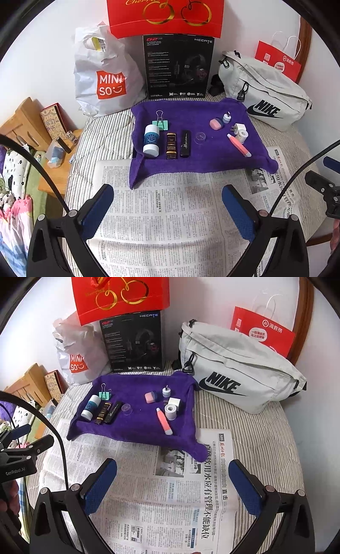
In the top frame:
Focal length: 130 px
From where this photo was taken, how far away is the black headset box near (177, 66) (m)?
I'd estimate 0.346 meters.
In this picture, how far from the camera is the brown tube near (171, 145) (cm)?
Roughly 31.1 centimeters.
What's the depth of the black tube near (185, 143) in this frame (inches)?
Its depth is about 12.3 inches.
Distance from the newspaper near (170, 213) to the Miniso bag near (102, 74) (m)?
That's roughly 0.378 meters.
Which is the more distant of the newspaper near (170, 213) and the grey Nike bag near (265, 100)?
The grey Nike bag is further away.
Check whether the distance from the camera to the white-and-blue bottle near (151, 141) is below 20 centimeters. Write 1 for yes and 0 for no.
0
